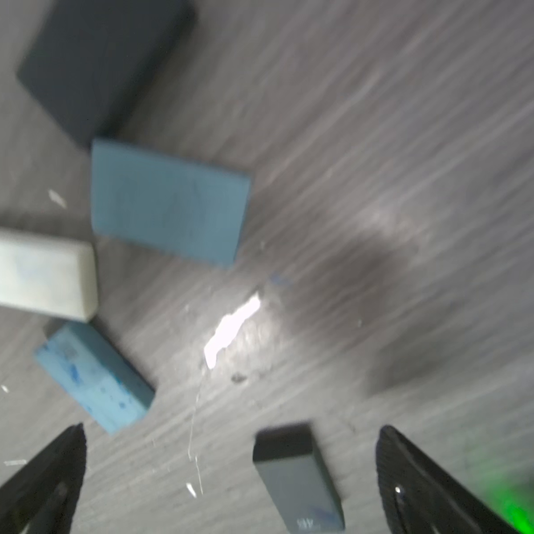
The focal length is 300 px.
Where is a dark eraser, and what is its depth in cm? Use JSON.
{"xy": [288, 459], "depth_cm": 11.6}
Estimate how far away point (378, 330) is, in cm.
9.7
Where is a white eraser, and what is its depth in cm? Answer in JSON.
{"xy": [30, 271], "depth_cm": 10.3}
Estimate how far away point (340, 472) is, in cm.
12.6
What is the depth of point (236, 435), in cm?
12.7
